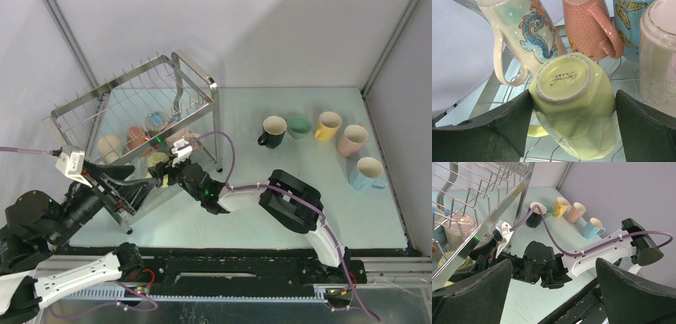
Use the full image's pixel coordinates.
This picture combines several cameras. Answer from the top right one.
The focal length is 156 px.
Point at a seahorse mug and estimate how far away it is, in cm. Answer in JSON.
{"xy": [523, 25], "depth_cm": 20.7}
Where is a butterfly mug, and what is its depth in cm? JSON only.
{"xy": [627, 22], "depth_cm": 19.4}
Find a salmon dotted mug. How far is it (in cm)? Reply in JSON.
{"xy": [584, 22], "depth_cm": 21.6}
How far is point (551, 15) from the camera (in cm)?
52.1
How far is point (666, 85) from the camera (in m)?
0.149
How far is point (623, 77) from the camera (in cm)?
24.1
